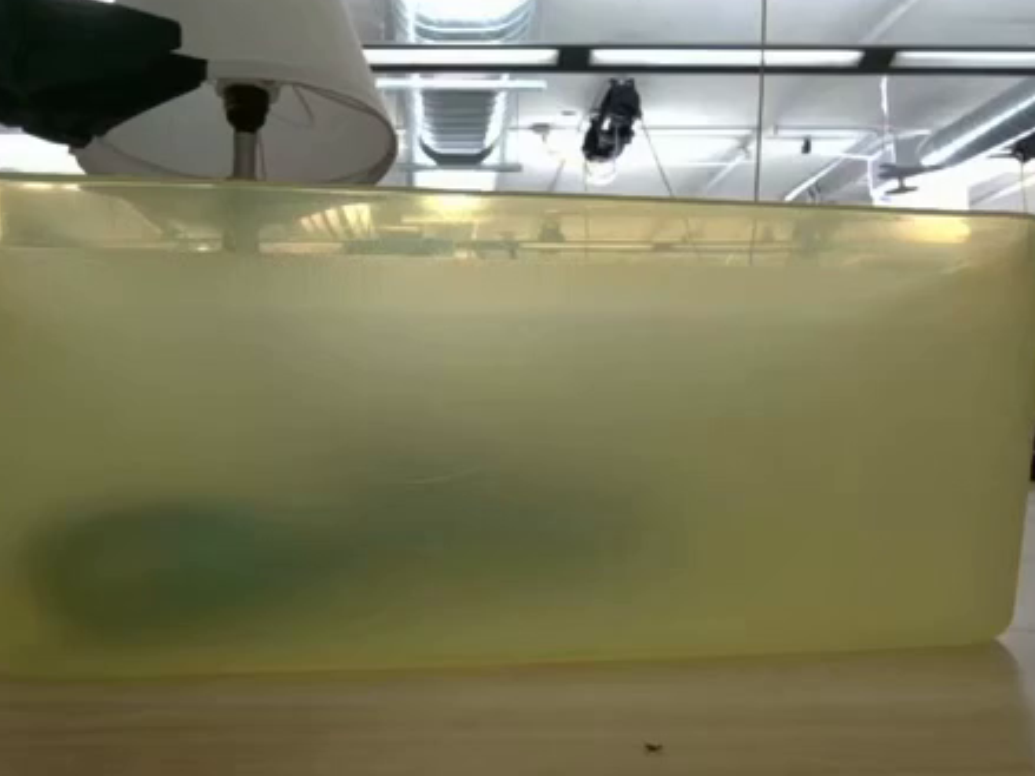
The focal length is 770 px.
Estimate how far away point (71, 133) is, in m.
0.43
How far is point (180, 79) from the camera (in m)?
0.41
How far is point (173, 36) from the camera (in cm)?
34.6
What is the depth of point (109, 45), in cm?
33.7
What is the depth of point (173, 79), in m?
0.41
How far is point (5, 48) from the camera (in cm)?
32.0
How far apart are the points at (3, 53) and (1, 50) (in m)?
0.002
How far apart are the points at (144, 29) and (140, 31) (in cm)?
0.2
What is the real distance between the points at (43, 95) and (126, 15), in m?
0.10
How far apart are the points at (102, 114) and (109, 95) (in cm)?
1.1
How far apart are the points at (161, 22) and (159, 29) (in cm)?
0.3
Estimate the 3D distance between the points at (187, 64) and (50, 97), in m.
0.08
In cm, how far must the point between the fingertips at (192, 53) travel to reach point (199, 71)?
2.8
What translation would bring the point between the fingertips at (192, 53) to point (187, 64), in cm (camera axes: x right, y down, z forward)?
-1.1, -0.4, 2.7
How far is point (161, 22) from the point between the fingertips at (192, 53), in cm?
3.4
